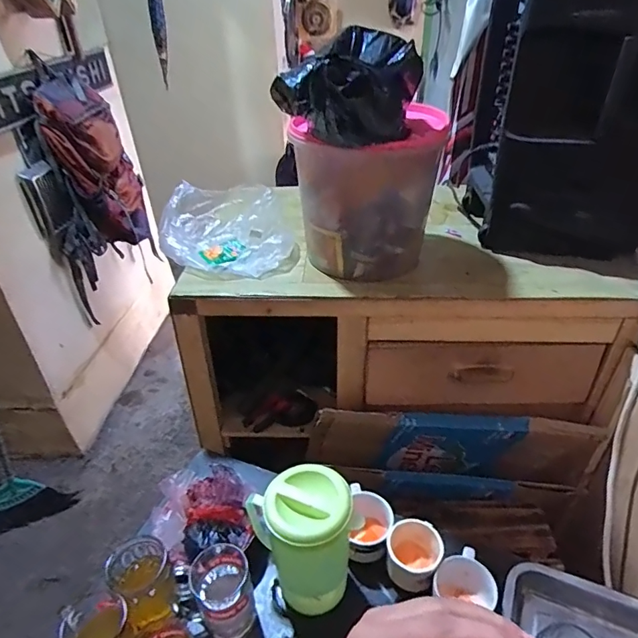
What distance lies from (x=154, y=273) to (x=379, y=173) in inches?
69.73

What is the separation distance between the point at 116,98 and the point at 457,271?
87.65 inches

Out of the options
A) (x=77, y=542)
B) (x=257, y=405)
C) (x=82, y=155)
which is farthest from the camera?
(x=82, y=155)

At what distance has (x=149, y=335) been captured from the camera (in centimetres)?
256.9

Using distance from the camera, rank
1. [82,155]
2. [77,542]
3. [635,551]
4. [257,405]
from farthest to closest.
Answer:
[82,155] → [77,542] → [257,405] → [635,551]

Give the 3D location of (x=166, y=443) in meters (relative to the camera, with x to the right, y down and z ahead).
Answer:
(-0.641, 0.526, 1.992)

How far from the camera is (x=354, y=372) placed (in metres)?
0.879

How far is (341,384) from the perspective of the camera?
0.892 m

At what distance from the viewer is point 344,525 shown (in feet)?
1.864

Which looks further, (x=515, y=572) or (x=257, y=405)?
(x=257, y=405)

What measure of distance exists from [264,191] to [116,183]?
1216 mm

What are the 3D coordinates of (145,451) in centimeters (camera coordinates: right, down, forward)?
(-72.3, 55.0, 196.8)

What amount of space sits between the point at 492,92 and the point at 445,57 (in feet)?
2.270

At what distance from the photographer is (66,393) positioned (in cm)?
184.1

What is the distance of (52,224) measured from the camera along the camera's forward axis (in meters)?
1.783

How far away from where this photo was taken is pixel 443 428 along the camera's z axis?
86.6cm

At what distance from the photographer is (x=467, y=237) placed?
98.0 centimetres

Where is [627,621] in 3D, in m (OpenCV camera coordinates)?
(0.414, 0.406, 0.635)

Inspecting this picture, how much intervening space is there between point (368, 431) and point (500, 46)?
0.748m

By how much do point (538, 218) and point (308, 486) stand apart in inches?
24.29

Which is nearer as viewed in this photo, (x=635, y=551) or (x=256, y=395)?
(x=635, y=551)

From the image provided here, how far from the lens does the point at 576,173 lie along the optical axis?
783mm

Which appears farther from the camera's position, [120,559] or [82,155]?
[82,155]
